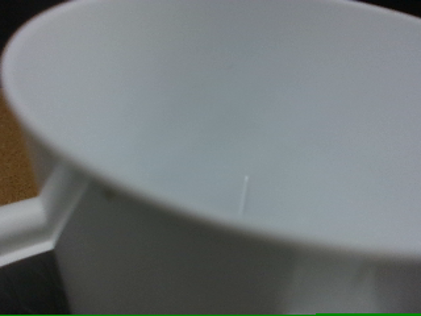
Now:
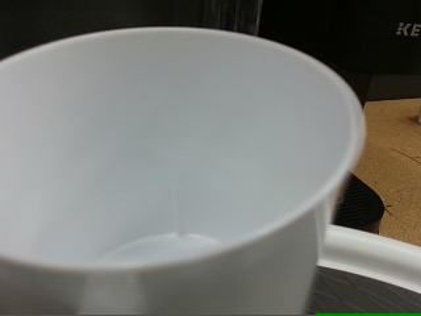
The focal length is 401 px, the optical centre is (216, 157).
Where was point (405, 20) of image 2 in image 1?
out of view
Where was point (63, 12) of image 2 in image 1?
out of view
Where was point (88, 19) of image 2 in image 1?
out of view
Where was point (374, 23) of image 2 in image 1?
out of view
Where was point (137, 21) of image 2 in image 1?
out of view
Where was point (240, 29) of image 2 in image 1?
out of view
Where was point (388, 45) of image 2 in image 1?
out of view
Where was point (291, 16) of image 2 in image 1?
out of view
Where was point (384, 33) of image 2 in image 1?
out of view
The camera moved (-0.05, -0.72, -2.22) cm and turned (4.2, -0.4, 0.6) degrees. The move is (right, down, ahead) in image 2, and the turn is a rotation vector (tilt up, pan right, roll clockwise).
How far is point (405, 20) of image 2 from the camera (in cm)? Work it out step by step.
Same point in image 1: out of view, so can't triangulate
Estimated depth ≈ 32.6 cm
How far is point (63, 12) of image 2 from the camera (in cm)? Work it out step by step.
Same point in image 1: out of view, so can't triangulate
Estimated depth ≈ 58.3 cm
